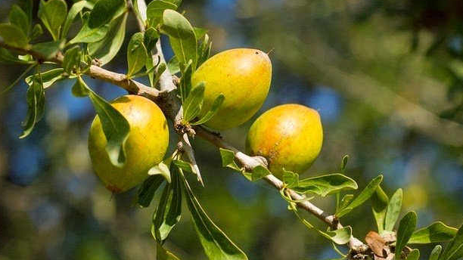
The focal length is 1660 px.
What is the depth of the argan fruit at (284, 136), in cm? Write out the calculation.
Edges: (245, 141), (323, 141)
Physical span ≈ 2.4 cm
Apparent span = 323 - 245 = 78 px
Depth = focal length * physical span / apparent span = 1660 * 2.4 / 78 = 51.1 cm
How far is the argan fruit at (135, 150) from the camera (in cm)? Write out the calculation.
Edges: (126, 95), (125, 191)
Physical span ≈ 2.8 cm
Apparent span = sqrt((126 - 125)^2 + (191 - 95)^2) = 96 px
Depth = focal length * physical span / apparent span = 1660 * 2.8 / 96 = 48.4 cm
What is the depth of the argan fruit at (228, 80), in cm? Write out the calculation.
Edges: (230, 49), (230, 129)
Physical span ≈ 2.4 cm
Apparent span = 129 - 49 = 80 px
Depth = focal length * physical span / apparent span = 1660 * 2.4 / 80 = 49.8 cm
